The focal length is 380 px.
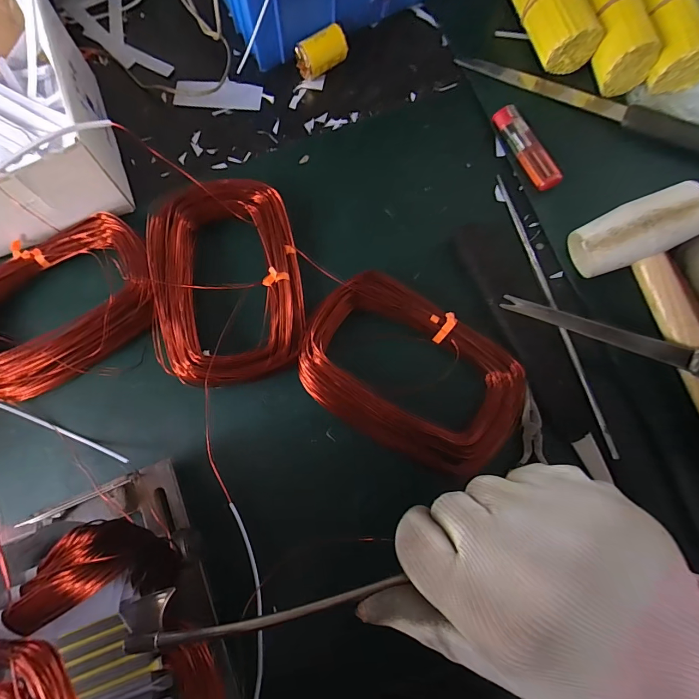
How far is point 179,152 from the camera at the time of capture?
1.218 feet

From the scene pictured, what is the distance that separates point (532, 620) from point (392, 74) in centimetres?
46.3

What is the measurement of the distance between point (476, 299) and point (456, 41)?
28.6 centimetres

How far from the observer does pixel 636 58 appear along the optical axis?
0.376m

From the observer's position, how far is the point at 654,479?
33.3cm

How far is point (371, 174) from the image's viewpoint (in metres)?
0.373

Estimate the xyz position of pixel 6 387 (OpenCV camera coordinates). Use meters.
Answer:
(-0.289, 0.033, 0.291)

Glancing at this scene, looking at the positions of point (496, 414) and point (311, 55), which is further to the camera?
point (311, 55)

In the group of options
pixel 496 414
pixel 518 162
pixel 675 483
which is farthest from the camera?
pixel 518 162

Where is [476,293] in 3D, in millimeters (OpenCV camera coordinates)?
(106, -46, 337)

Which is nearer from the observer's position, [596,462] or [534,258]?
[596,462]

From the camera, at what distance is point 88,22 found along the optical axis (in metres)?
0.407

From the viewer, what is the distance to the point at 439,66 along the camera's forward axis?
41.3cm

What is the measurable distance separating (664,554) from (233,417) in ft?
0.888

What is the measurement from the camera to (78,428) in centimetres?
29.3

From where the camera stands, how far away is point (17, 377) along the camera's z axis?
0.962 feet

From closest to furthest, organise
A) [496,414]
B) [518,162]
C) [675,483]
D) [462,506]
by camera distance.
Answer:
[462,506] → [496,414] → [675,483] → [518,162]

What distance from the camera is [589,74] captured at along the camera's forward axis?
0.407 meters

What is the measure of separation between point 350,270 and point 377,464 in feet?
0.565

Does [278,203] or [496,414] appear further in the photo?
[278,203]

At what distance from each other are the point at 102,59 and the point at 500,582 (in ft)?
1.851

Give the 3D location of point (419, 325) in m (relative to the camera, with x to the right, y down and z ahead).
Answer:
(0.055, -0.018, 0.320)

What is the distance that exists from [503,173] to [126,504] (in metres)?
0.427
